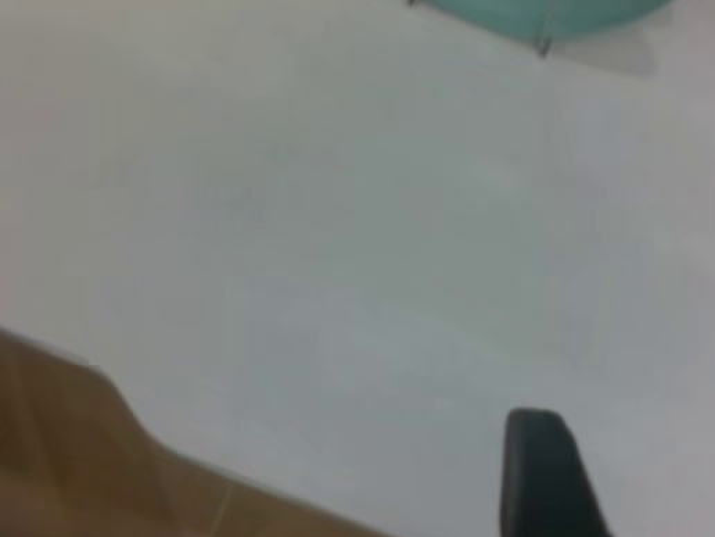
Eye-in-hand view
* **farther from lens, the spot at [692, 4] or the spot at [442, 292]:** The spot at [692, 4]
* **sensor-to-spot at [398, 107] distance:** 483 mm
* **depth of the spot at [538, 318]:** 441 mm
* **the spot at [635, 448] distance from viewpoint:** 420 mm
